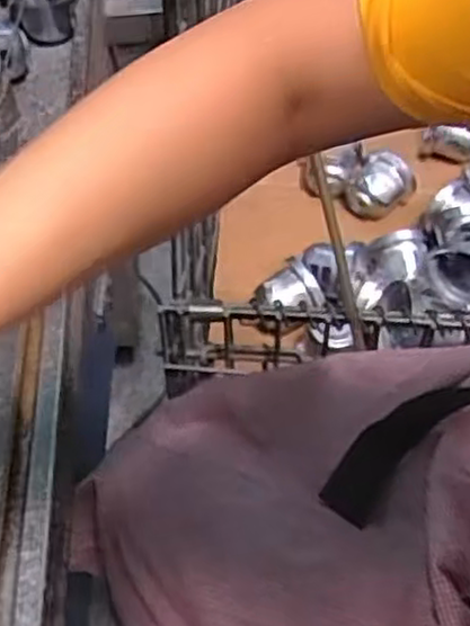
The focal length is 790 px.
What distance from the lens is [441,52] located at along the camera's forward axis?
10.84 inches

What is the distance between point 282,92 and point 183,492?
0.311m

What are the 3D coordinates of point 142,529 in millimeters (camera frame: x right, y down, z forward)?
(-60, 134, 530)

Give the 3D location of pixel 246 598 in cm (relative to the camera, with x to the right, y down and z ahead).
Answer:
(0.5, 16.6, 51.2)

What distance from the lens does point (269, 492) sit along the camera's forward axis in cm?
54.5

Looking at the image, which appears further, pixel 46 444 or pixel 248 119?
pixel 46 444

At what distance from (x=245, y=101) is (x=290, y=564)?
0.309 m

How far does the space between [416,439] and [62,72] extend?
1.897 feet

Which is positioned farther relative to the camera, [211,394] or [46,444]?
[211,394]

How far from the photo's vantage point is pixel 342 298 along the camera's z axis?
1.050m

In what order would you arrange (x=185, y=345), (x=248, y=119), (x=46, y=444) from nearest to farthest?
1. (x=248, y=119)
2. (x=46, y=444)
3. (x=185, y=345)

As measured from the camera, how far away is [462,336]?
2.666 ft

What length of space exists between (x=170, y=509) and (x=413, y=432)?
0.179 m

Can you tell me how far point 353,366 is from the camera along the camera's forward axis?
0.676 metres

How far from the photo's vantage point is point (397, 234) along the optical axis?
1.060 meters

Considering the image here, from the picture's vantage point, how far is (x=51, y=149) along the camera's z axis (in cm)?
28.4

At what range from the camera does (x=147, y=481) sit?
0.550 metres

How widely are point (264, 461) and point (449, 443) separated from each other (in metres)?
0.122

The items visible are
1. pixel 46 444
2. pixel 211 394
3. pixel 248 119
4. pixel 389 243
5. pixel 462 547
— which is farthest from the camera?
pixel 389 243

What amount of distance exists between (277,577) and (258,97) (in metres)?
0.311

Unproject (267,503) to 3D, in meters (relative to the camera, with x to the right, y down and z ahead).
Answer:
(0.019, 0.118, 0.538)

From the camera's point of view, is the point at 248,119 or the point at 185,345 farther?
the point at 185,345

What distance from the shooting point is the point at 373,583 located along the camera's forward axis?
50.8cm
